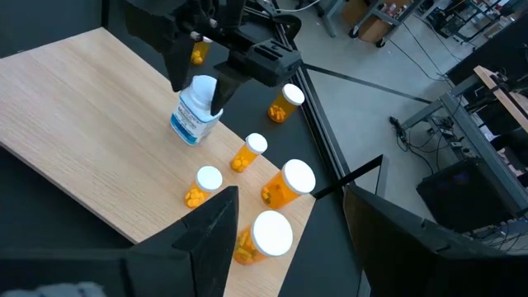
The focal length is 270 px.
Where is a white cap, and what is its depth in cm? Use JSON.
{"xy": [272, 233], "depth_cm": 26.3}
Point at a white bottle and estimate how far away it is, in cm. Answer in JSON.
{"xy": [193, 122], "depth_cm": 30.8}
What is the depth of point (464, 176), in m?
2.012
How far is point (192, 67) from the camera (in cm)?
49.4
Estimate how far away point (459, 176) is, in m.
2.044
